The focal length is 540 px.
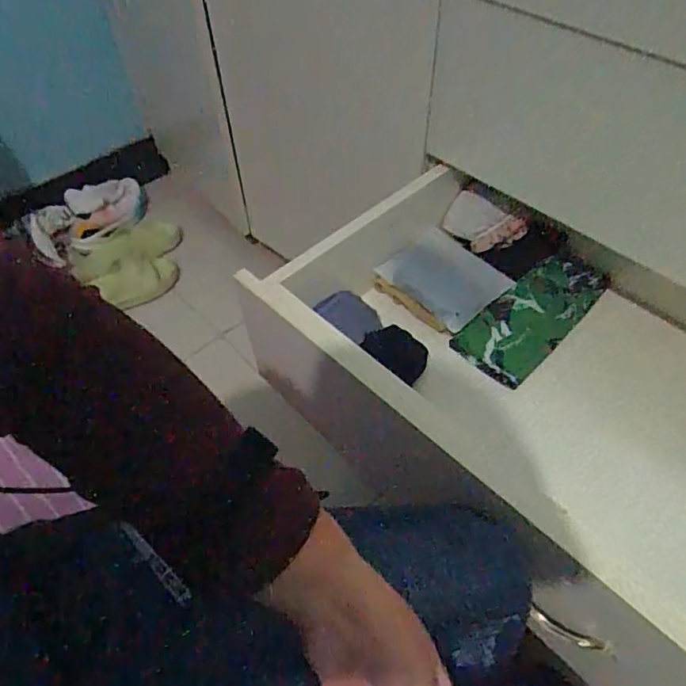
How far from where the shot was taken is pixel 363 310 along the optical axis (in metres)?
0.759

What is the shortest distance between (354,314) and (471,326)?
0.162 meters

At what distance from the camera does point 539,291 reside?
760 mm

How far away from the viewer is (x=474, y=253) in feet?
2.585

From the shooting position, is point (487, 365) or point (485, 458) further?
point (487, 365)

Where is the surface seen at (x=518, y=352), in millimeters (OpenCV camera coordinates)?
(234, 13, 718)

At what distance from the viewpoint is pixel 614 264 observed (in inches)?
29.16

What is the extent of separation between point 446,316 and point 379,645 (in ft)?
1.550

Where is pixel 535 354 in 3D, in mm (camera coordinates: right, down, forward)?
(256, 15, 719)

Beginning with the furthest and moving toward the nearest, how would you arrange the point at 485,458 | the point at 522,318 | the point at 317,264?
the point at 522,318 > the point at 317,264 > the point at 485,458

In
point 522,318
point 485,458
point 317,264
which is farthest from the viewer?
point 522,318

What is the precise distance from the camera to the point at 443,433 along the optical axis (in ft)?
1.933

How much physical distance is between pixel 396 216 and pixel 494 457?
0.341 meters

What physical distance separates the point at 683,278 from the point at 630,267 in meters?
0.065

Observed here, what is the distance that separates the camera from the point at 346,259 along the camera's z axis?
0.717m

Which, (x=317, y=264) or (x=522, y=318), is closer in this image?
(x=317, y=264)

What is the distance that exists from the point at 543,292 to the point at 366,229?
10.46 inches

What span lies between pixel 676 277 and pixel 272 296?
1.743ft

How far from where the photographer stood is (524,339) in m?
0.728

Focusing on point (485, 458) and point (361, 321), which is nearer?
point (485, 458)

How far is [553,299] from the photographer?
75.5 cm

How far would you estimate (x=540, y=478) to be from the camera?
0.619m

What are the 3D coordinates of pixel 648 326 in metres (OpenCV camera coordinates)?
(0.419, -0.022, 0.740)
